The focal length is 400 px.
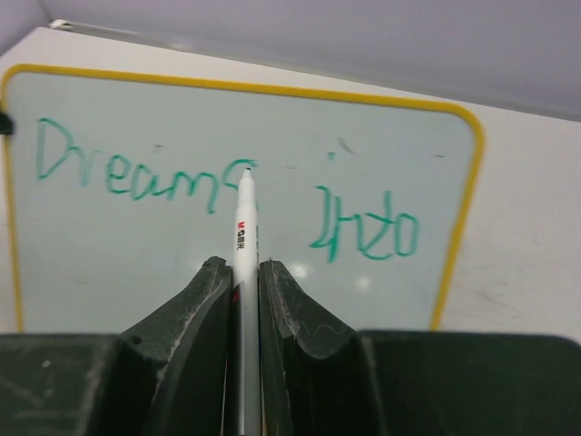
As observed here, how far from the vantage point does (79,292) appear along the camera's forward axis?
32.0 centimetres

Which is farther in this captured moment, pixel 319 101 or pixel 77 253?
pixel 77 253

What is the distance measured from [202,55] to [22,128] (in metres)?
0.476

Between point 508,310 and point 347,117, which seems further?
point 508,310

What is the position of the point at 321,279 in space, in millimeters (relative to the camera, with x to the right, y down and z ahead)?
(21, 43, 279)

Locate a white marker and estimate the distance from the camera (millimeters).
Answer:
(244, 227), 156 millimeters

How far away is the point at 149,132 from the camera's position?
275 millimetres

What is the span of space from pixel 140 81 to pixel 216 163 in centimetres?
8.0

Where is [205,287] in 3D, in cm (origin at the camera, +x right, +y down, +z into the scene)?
(-2.3, 1.9, 10.4)

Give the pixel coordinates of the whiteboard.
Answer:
[232, 254]

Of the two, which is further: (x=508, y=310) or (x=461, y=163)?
(x=508, y=310)

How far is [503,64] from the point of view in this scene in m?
0.633

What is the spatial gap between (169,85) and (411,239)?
19.2 cm

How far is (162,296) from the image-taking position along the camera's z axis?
1.004 feet

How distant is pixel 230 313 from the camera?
0.122m

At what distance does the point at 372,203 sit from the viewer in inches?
10.19

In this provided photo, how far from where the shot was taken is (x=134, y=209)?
292mm

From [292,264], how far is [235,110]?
0.113 m

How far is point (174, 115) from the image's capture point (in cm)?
26.9
